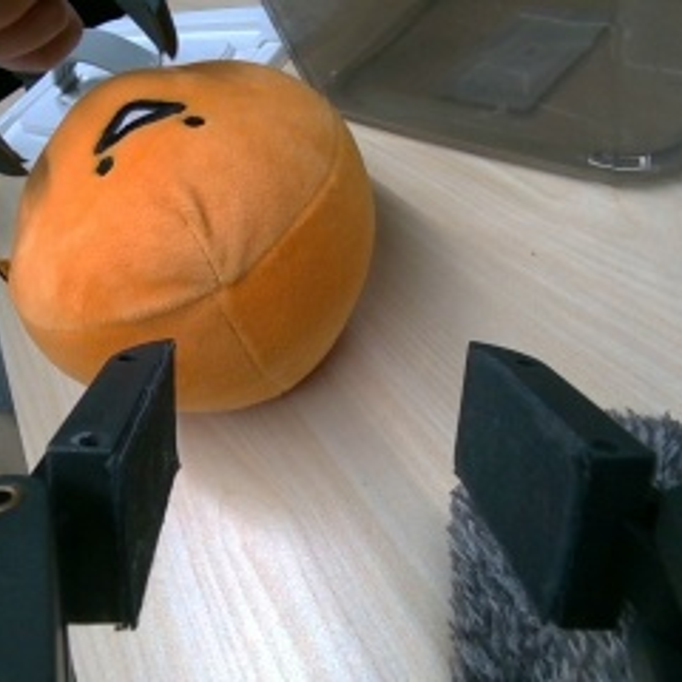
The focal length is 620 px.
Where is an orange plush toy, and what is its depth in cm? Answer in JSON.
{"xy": [197, 225], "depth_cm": 15.4}
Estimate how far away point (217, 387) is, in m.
0.177
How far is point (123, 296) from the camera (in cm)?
15.9
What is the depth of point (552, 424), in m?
0.075
